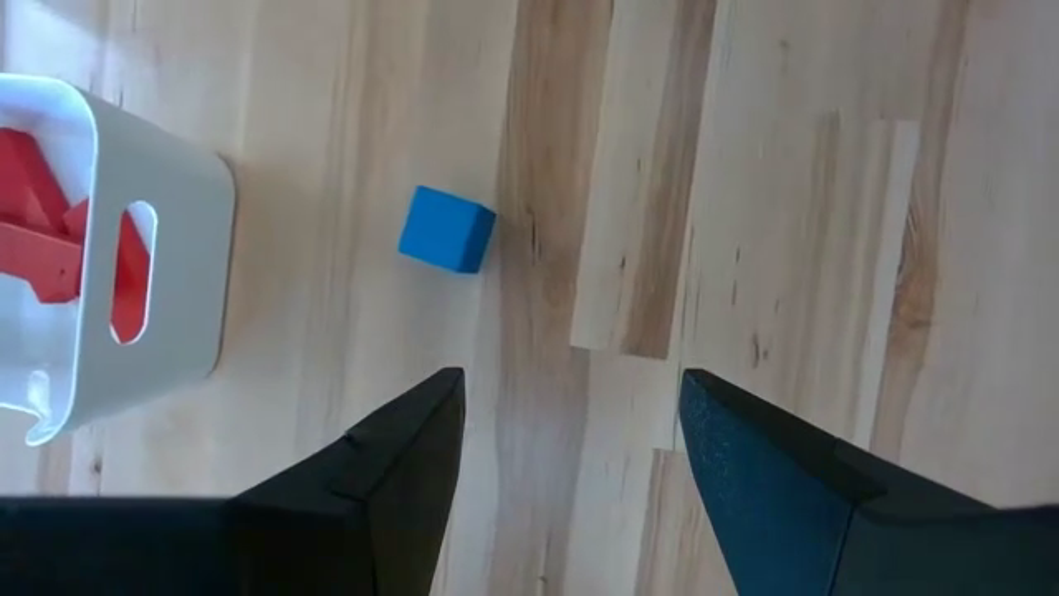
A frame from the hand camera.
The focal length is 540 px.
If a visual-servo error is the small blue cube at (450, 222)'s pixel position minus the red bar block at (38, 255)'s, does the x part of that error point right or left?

right

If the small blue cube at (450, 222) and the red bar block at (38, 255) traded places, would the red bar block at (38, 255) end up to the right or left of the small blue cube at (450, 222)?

right

